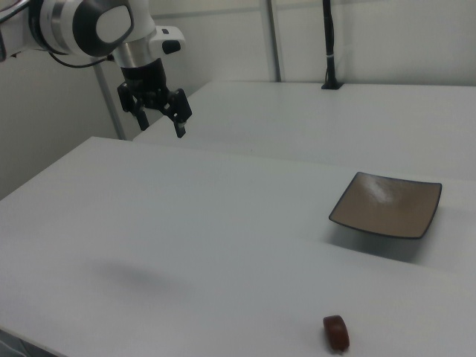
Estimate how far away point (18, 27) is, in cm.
68.9
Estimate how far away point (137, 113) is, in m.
0.913
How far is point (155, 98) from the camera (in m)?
0.859
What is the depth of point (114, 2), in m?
0.679
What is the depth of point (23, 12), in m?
0.691
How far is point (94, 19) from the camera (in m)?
0.656
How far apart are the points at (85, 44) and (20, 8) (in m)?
0.125
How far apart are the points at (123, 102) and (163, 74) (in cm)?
12.3
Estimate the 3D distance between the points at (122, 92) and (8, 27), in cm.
25.2
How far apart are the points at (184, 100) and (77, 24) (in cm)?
25.2
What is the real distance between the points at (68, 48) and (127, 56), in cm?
11.1
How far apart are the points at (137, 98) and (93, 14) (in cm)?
23.2
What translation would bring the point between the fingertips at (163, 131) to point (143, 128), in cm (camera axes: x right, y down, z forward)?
-4.2, -0.7, 1.1
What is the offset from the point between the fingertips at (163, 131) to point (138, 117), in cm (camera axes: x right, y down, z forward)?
-4.8, -2.6, -1.1
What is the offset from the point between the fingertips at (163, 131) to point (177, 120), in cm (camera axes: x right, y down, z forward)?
3.7, -1.4, -6.0
